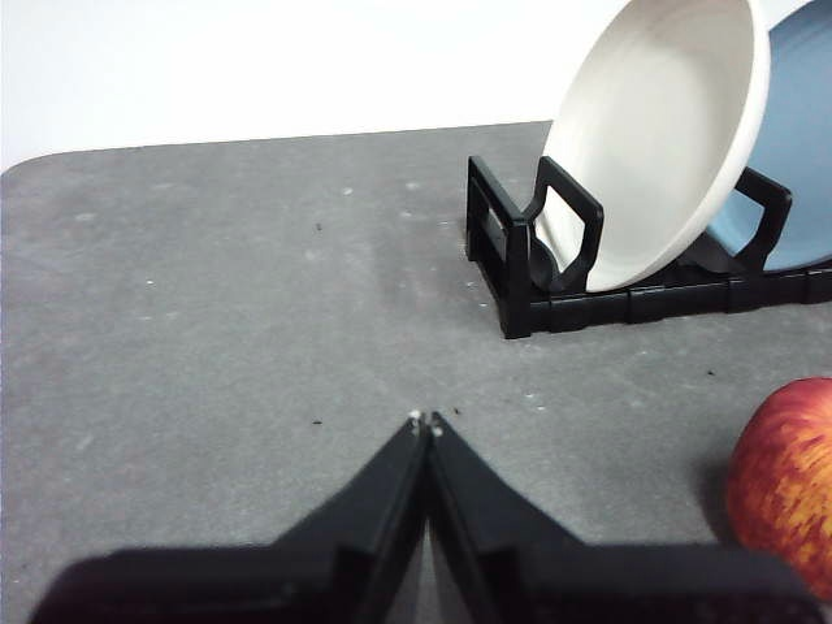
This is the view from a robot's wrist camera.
Relative move from jaws to the blue plate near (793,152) in millimetres?
right 258, then up 31, then forward 315
Robot, how far forward along the approach axis is the black plate rack near (538,298) from your fingertips in millimetres? Just the number.
239
